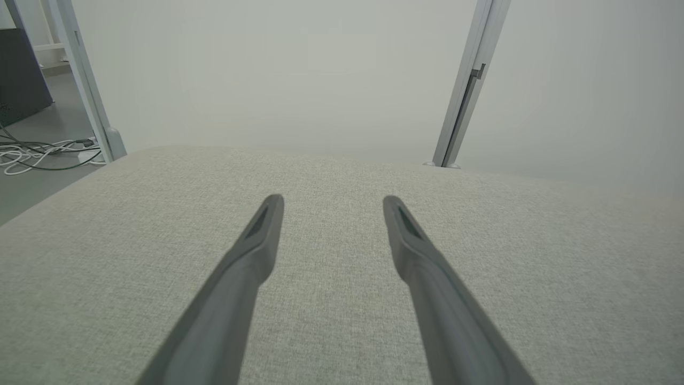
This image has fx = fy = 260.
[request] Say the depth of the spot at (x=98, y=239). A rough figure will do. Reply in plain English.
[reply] Approximately 24 centimetres.
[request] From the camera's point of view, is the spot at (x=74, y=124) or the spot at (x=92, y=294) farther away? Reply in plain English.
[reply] The spot at (x=74, y=124) is further.
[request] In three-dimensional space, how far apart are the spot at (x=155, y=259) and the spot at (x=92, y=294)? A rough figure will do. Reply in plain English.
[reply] ~5 centimetres
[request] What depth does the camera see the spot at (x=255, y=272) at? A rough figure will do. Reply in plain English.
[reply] Estimated at 8 centimetres.
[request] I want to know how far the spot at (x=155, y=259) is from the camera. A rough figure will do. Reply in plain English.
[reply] 22 centimetres.
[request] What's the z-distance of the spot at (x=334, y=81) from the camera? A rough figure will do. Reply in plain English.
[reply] Around 65 centimetres.
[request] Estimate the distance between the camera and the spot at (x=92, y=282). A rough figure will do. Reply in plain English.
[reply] 20 centimetres or so.
